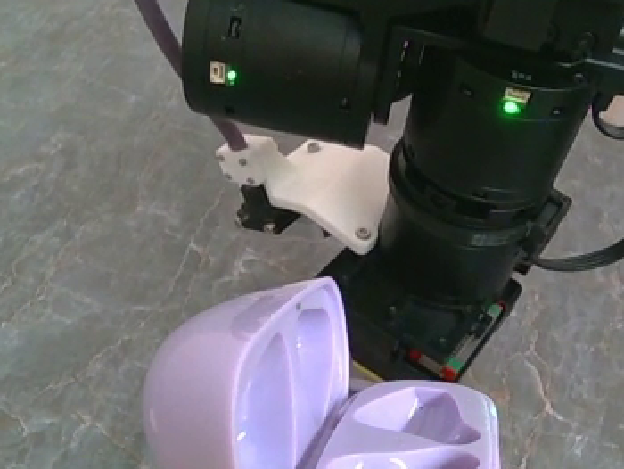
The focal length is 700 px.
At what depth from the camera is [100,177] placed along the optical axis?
0.454 metres

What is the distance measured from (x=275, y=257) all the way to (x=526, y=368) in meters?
0.160

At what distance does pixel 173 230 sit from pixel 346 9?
24.8cm

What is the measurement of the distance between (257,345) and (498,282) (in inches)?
8.20

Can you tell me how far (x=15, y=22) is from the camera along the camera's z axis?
0.575 meters

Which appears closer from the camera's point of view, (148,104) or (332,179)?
(332,179)

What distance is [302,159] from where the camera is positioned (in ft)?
1.053

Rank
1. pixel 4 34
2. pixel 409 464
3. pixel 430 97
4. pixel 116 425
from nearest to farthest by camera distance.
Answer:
pixel 409 464 < pixel 430 97 < pixel 116 425 < pixel 4 34

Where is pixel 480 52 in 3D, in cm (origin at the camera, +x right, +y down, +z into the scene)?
(4.9, -5.2, 20.0)

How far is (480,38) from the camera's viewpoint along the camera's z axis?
198 mm

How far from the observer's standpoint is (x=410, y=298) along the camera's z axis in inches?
10.70

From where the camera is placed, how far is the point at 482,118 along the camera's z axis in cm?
20.8

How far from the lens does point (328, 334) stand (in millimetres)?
99

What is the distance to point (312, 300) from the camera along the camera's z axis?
9.2cm

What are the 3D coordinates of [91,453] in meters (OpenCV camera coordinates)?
(-0.096, 0.097, 0.316)

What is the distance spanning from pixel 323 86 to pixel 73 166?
0.945ft

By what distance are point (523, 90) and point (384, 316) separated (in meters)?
0.105

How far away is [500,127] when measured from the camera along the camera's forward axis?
0.681ft

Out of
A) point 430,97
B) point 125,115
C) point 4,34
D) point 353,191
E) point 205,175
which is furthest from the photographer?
point 4,34

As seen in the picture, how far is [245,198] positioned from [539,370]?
19.7cm

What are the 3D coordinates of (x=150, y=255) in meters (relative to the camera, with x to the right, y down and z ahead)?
(-0.091, 0.012, 0.411)

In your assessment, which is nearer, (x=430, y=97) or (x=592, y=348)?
(x=430, y=97)

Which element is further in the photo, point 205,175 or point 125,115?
point 125,115
